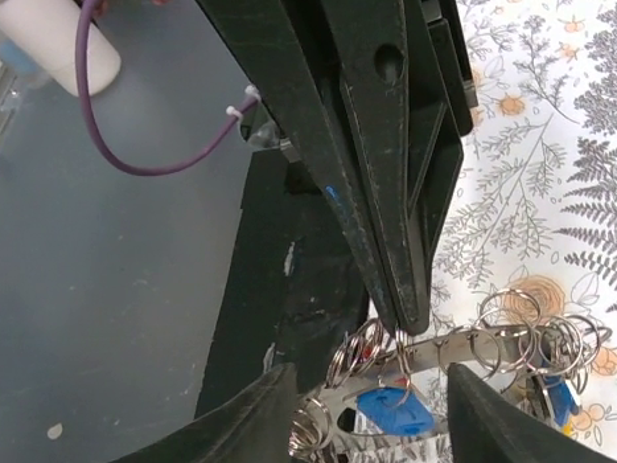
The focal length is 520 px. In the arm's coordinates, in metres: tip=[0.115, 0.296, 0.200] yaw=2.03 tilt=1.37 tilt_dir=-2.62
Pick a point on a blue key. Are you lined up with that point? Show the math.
Blue key: at (402, 420)
Spot straight below the gripper: (410, 422)
Gap right in the image ≈ -0.004 m
Gap up in the image ≈ 0.002 m
Image right, in the arm's axes = (cos(yaw), sin(yaw)) = (cos(2.03), sin(2.03)) = (-0.443, 0.896)
Image up, in the arm's axes = (-sin(yaw), cos(yaw)) = (-0.896, -0.443)
Move = gap right × image right + gap up × image up = -0.004 × (-0.443, 0.896) + 0.002 × (-0.896, -0.443) = (0.000, -0.004) m
Target = tip + move = (0.115, 0.296) + (0.000, -0.004) = (0.115, 0.292) m
Length of the move = √(0.000² + (-0.004)²) = 0.004 m
Lined up (within 0.02 m)? 0.004 < 0.02, so yes
